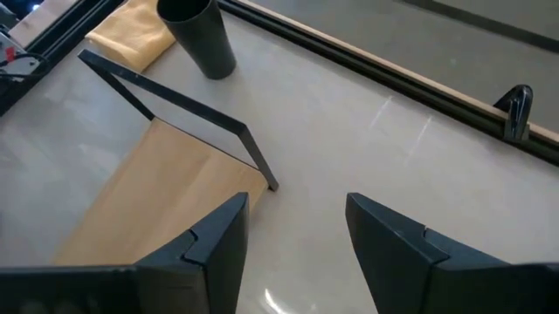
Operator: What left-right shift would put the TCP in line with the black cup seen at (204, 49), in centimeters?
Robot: 11.5 cm left or so.
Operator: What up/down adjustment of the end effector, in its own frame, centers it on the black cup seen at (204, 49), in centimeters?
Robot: Go 5.7 cm up.
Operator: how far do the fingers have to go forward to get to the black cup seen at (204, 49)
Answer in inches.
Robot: About 13.1 in, forward only.
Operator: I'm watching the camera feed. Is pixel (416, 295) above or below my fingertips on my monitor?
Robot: In the image, pixel (416, 295) is below the fingertips.
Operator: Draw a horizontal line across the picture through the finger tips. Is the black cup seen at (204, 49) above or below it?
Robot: In the picture, the black cup seen at (204, 49) is above the finger tips.
